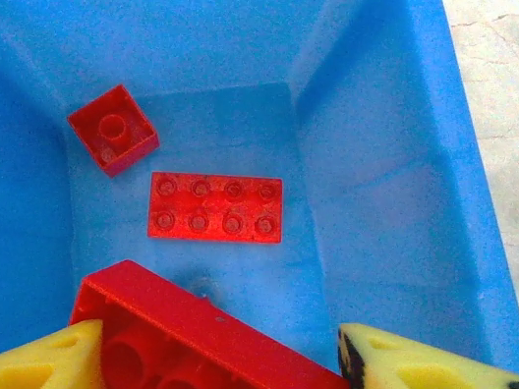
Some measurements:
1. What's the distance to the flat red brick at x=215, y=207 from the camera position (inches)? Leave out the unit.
7.4
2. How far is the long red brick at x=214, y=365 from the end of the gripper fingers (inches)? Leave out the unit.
0.4
